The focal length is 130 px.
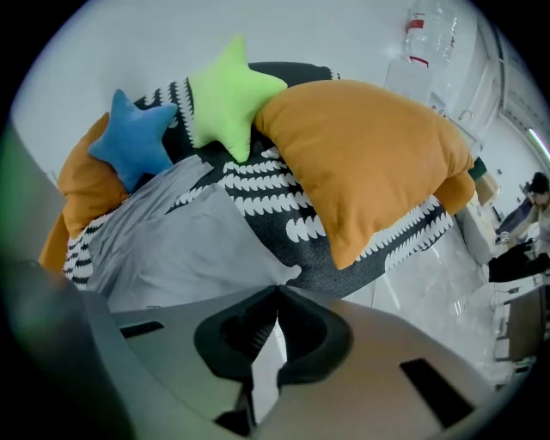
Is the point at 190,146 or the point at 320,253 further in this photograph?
the point at 190,146

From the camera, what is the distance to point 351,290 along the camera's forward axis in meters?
0.231

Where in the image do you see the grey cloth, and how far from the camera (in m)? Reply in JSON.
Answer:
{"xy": [171, 241], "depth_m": 0.252}

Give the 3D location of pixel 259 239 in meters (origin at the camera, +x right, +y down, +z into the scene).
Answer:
(-0.032, 0.035, 0.257)

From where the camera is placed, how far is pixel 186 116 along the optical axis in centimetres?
32.2

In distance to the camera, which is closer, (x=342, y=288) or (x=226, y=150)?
(x=342, y=288)

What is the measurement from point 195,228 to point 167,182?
23.4 cm

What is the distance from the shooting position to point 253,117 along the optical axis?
29.7 cm

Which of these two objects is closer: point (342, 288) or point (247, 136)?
point (342, 288)

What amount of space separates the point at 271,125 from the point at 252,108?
0.086 m

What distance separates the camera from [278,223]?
0.902 ft

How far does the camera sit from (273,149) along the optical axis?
1.188 ft

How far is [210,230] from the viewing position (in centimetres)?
25.6

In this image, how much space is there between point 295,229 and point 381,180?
0.178 meters

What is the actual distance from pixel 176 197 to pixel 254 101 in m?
0.332

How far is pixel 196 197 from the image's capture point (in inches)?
11.59

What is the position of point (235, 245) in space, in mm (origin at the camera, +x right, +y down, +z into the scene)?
(-76, 46, 245)

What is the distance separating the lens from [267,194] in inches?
12.04
